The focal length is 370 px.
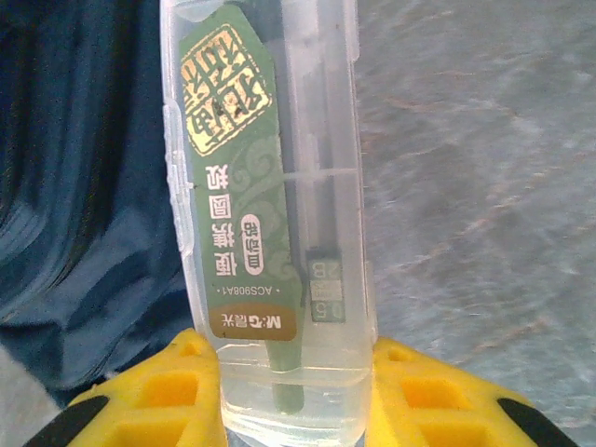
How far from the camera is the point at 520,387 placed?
0.518 feet

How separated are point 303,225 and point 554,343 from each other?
0.14 meters

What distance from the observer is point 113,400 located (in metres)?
0.06

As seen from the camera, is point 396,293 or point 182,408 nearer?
point 182,408

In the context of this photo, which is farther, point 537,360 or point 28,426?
point 28,426

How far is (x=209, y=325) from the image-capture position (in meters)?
0.08

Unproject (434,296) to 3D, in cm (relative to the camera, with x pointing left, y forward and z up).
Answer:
(-6.5, 17.7, -3.7)

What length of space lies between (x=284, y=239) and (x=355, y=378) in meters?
0.03

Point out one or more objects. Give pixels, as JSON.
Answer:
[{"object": "slim clear packet", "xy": [270, 185]}]

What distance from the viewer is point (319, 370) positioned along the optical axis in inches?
3.11

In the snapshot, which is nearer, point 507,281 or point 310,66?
point 310,66

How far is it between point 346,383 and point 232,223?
1.66 inches

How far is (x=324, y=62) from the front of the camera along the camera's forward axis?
0.07 metres

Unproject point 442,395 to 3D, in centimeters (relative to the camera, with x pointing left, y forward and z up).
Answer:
(-2.6, 6.8, -3.3)

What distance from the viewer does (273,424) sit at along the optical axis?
0.09 m

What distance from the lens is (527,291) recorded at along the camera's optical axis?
0.16 meters

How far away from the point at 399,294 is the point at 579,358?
77 mm

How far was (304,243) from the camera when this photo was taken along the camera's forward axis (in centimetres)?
7.6
